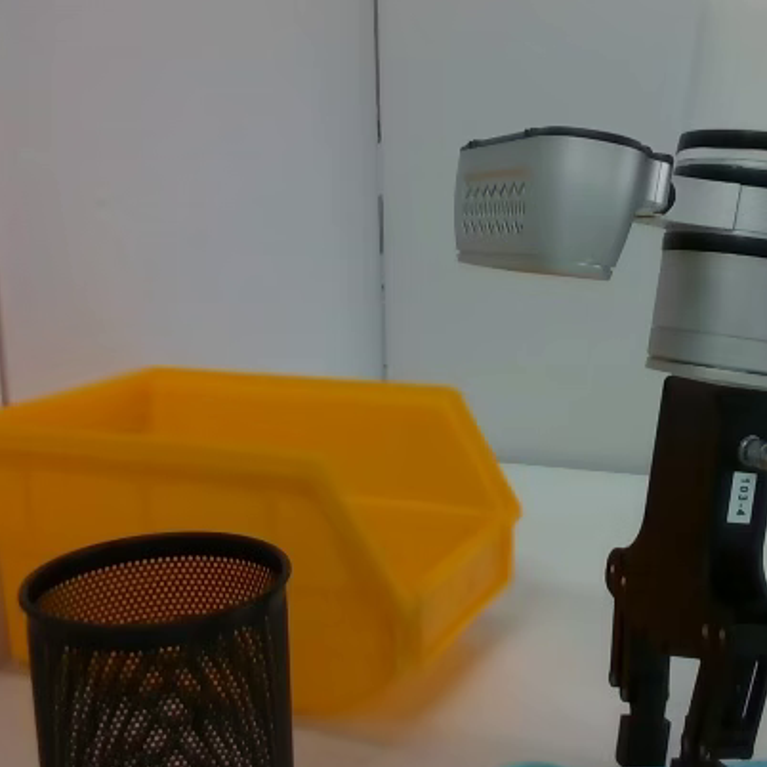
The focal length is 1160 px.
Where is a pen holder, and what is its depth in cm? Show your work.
Location: (157, 632)
Edges: (35, 697), (289, 692)
Span in the image = √((289 - 35)² + (697 - 692)²) = 254 px
Real span ≈ 7.5 cm
Distance = focal length × real span / span in the image = 1160 × 7.5 / 254 = 34.3 cm
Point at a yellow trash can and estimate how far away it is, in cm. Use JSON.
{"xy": [374, 481], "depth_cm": 59.5}
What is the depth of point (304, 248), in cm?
79.5
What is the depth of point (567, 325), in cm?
87.6
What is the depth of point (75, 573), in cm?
38.5
